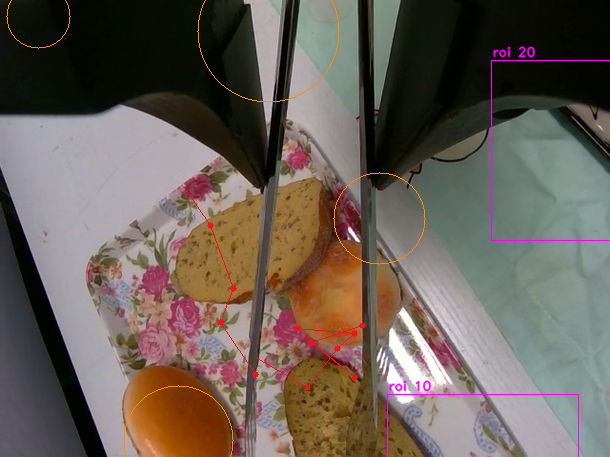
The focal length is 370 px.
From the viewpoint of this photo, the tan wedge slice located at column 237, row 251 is 9.1 inches away.
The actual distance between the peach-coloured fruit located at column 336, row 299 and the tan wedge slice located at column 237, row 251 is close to 2.7 inches.
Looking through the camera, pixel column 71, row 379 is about 12.4 inches away.
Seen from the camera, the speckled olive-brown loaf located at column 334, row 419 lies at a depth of 8.5 inches.
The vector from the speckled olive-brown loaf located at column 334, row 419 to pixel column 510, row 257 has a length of 5.7 inches.
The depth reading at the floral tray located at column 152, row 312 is 11.5 inches.
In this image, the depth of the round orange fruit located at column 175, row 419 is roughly 9.2 inches.
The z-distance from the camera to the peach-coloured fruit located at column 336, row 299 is 8.5 inches.
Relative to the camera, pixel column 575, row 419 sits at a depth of 8.2 inches.
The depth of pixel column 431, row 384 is 9.0 inches.
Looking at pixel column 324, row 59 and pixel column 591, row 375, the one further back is pixel column 324, row 59.
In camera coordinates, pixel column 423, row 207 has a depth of 9.7 inches.
